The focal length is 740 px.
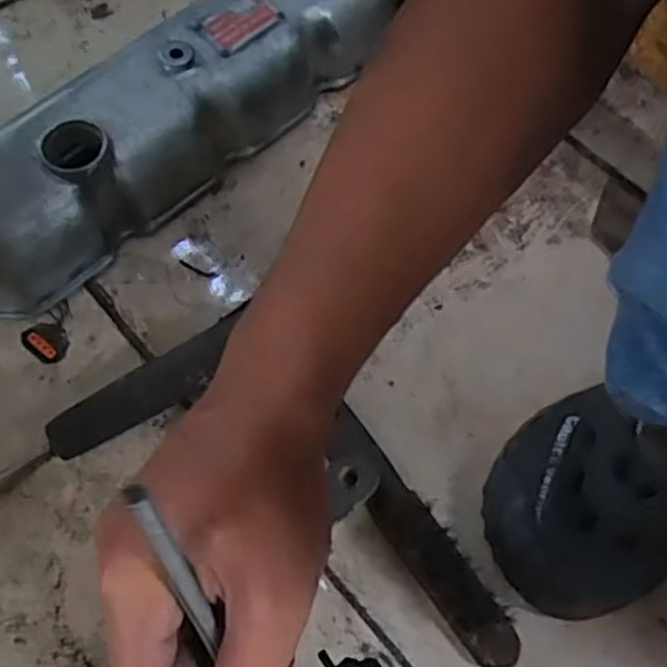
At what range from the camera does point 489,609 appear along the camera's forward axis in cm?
46.2

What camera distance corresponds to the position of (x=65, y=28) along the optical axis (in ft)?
2.191

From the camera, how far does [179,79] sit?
55.1 centimetres

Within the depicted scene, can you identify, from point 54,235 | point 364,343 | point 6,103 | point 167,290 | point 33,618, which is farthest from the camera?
point 6,103

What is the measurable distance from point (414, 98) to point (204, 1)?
14.47 inches

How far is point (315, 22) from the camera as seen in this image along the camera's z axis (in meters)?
0.601

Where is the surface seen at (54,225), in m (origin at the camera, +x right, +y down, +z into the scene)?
(-0.197, -0.076, 0.507)

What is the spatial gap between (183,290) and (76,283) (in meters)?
0.081

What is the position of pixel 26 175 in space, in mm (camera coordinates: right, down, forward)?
(-217, -112, 506)

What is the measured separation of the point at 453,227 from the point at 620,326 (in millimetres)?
182

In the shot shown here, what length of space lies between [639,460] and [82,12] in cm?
60.3

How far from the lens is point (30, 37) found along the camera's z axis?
0.657 meters

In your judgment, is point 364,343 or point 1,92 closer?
point 364,343

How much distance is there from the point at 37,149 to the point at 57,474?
22.8 cm

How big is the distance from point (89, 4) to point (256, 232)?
0.300m

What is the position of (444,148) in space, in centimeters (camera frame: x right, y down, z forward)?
(4.2, -7.1, 28.3)

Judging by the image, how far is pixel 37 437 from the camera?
1.650 ft

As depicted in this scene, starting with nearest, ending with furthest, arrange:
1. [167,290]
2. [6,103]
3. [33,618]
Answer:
1. [33,618]
2. [167,290]
3. [6,103]

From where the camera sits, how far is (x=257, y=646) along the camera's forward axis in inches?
9.71

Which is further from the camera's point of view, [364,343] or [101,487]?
[101,487]

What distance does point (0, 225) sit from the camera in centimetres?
48.9

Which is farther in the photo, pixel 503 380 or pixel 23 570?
pixel 503 380

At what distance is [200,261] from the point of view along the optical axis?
0.580m
